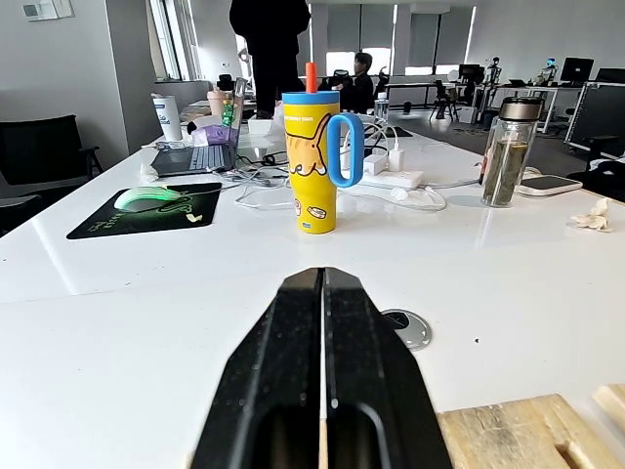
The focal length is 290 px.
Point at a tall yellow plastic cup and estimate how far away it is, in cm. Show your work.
Position in the image: (313, 117)
Opposite edges: (321, 92), (331, 229)
Size in pixels = sqrt((331 - 321)^2 + (229 - 92)^2) = 137 px
Actual size ≈ 20.5 cm
Depth = focal length * actual size / size in pixels = 290 * 20.5 / 137 = 43.4 cm
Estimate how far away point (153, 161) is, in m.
0.946
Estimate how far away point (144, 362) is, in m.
0.275
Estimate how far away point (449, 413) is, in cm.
19.9
